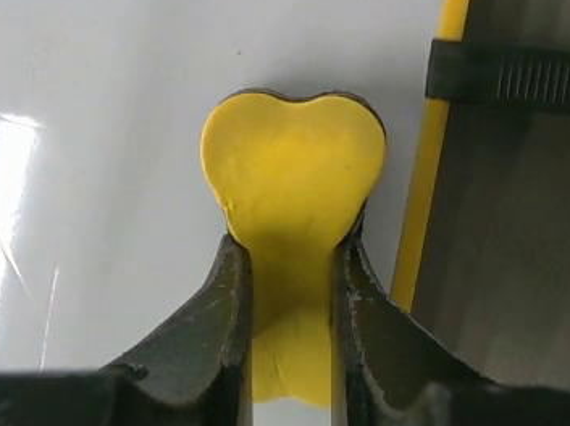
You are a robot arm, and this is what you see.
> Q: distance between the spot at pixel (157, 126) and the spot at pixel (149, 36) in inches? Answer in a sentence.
I get 0.8 in.
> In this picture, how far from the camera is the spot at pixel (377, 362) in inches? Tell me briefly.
About 3.5 in from the camera.
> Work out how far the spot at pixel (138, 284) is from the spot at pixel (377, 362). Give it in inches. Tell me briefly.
Looks like 3.6 in.
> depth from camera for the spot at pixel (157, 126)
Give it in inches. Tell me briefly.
Estimated at 6.0 in.
